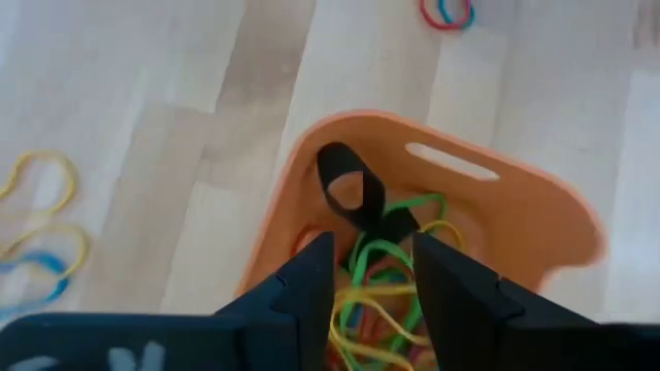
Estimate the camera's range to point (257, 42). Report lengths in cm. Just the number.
22.7
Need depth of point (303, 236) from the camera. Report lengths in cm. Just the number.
20.6
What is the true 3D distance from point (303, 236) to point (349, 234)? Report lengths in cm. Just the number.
2.8
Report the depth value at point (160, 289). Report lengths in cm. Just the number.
20.4
